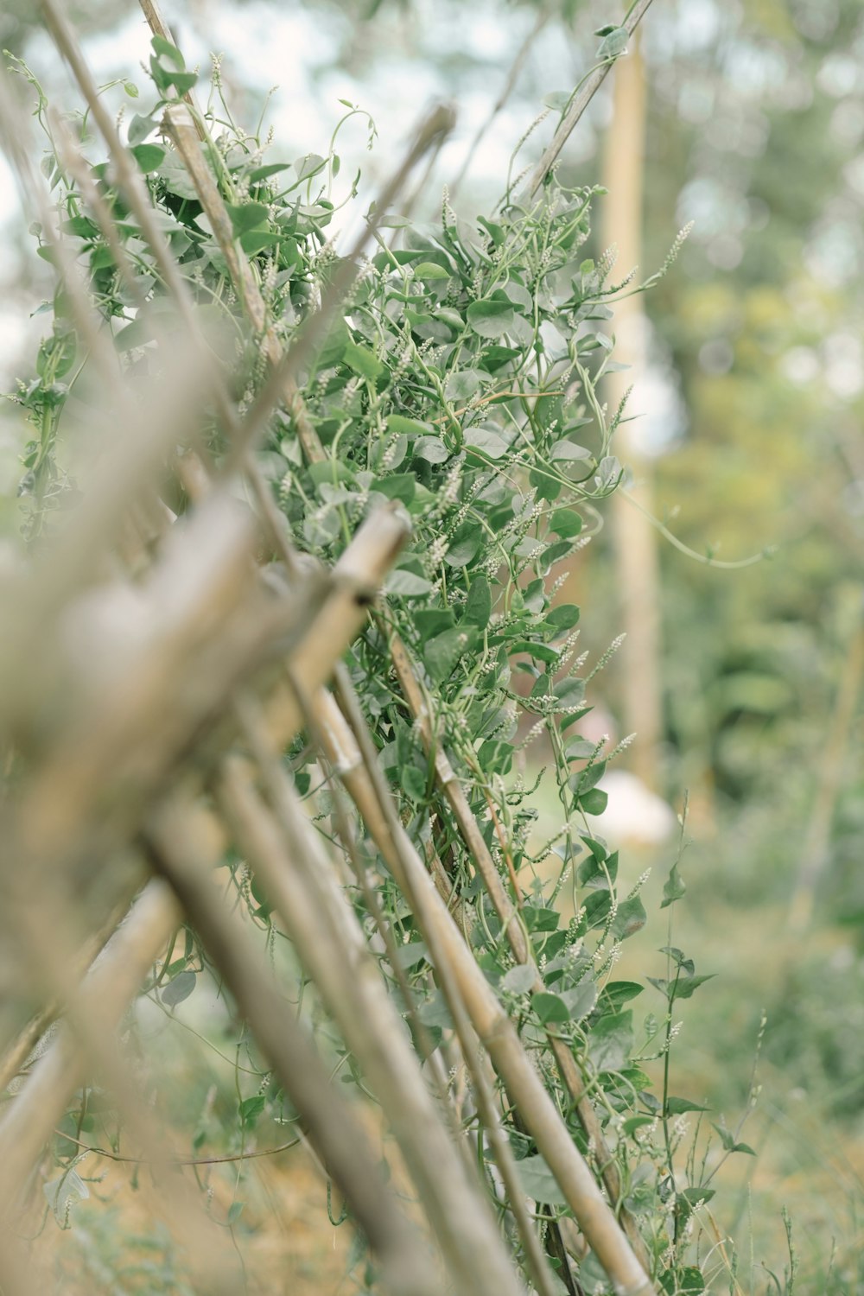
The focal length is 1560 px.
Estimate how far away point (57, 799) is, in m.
1.729
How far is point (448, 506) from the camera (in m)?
1.961
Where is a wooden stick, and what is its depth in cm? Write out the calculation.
Location: (508, 924)
Endpoints: (378, 619), (643, 1267)
Span in the image = sqrt((643 - 378)**2 + (1267 - 619)**2) = 700 px
Actual span ~ 86.9 cm
Depth = focal length * actual span / span in the image = 1560 * 86.9 / 700 = 193.7 cm
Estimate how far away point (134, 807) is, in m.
1.740
